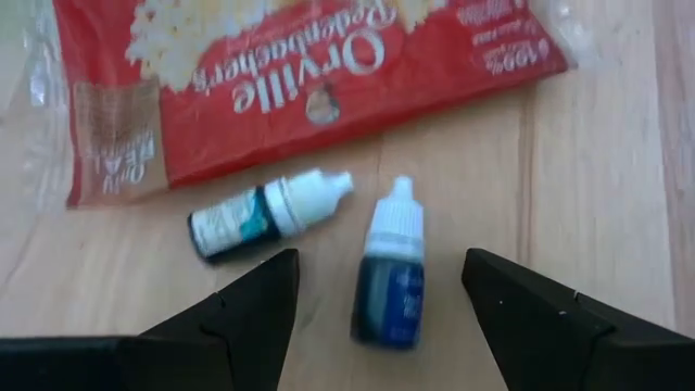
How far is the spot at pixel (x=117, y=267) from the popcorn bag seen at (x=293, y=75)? 8.1 cm
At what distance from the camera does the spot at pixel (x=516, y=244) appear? 10.7 cm
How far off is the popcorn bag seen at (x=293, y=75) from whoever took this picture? 10.6 cm
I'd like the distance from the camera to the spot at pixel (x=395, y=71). 10.6 cm
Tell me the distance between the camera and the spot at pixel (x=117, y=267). 10.9 cm
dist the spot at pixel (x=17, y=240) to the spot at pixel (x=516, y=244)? 15.7 cm
